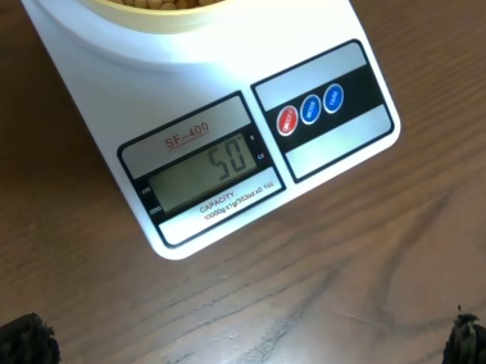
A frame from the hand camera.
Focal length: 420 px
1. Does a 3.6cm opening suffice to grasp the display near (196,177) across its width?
yes
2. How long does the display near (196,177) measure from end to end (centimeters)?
5.1cm end to end.
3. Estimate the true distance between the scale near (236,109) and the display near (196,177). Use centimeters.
Around 3.9cm.
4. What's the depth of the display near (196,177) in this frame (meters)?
0.204m, roughly.
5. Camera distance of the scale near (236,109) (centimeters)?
It's about 20.7cm away.
